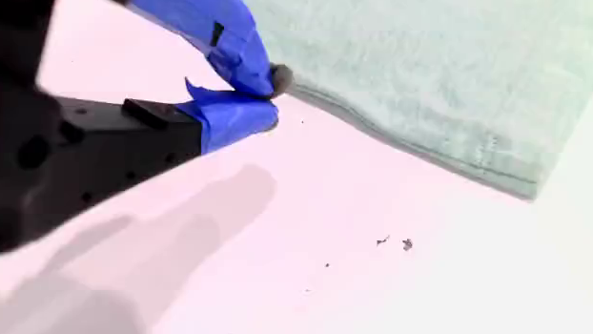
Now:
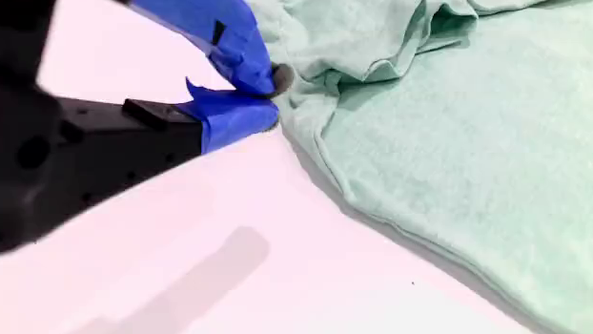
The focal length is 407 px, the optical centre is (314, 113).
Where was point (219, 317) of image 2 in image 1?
[129, 215]
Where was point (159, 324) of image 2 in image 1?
[77, 226]
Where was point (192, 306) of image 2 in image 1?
[104, 210]
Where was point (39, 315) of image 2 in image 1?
out of view
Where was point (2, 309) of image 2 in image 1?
out of view
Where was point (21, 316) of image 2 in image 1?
out of view
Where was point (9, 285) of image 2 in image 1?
out of view
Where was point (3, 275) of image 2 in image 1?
out of view
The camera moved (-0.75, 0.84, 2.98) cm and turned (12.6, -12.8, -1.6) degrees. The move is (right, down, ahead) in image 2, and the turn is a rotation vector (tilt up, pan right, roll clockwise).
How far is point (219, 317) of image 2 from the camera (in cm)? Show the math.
Match in image 1: (129, 215)
Lens distortion: too large to triangulate
Depth ≈ 11.9 cm
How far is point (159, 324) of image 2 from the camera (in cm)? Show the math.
Match in image 1: (77, 226)
Lens distortion: too large to triangulate
Depth ≈ 12.0 cm
